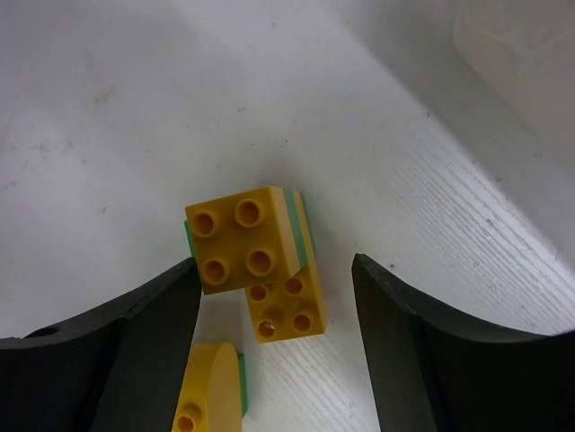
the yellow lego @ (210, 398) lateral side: left
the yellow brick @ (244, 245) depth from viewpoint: 12 cm
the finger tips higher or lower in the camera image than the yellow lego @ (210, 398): higher
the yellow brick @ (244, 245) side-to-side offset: 1 cm left
